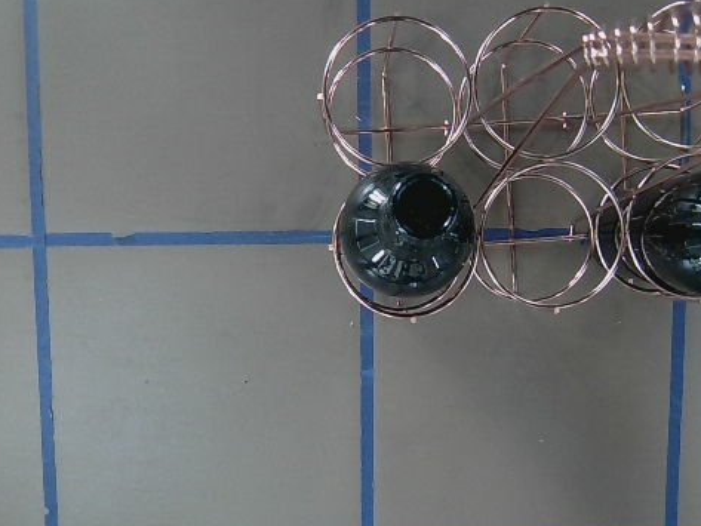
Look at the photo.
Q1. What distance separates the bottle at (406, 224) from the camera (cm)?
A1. 26.1 cm

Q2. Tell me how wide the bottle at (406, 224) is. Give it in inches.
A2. 2.8 in

